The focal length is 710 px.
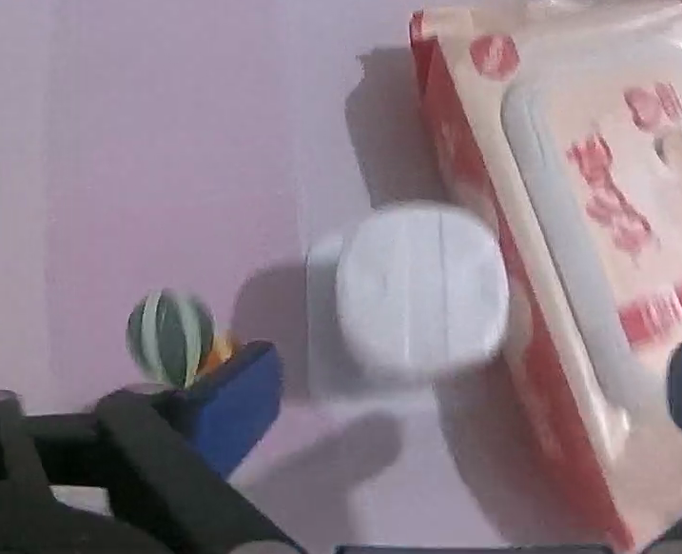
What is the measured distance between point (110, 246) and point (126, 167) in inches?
1.17

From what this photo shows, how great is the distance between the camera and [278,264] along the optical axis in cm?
24.8

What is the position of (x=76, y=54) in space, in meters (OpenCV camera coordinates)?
(-0.108, -0.083, 0.260)

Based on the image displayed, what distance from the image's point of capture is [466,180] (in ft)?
0.717

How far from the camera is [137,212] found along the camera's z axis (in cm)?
24.8

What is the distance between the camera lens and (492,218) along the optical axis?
0.210 meters

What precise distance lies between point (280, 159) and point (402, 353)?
102 millimetres

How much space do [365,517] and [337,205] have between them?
0.109 metres

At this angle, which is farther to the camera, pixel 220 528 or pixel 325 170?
pixel 325 170

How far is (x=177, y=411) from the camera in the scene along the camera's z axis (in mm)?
108

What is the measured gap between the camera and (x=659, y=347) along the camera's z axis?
0.190 meters

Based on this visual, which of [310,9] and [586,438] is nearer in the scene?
[586,438]

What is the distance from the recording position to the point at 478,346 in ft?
0.610

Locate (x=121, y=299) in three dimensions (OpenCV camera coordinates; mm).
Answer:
(-77, 9, 241)

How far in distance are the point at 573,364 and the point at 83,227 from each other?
172 millimetres

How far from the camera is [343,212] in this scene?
9.97 inches

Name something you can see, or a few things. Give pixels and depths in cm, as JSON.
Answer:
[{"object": "pink mat", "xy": [88, 109], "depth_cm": 25.5}, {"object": "small white tissue roll", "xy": [417, 295], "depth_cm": 18.8}, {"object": "pink-and-red wipes pack", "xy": [645, 195], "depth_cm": 19.9}]

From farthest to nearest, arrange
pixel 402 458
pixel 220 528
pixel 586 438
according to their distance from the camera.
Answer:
pixel 402 458 > pixel 586 438 > pixel 220 528
